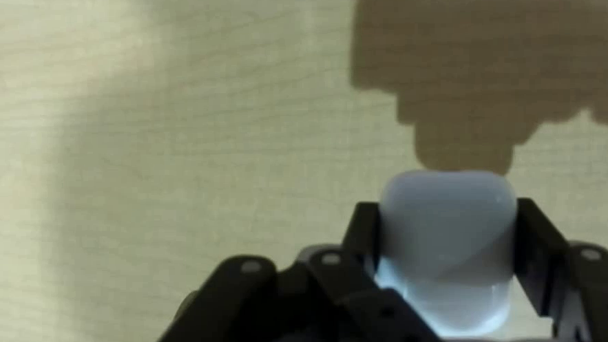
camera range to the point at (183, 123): 286 mm
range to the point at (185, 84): 284 mm
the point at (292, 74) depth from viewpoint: 264 mm
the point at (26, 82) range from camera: 317 mm
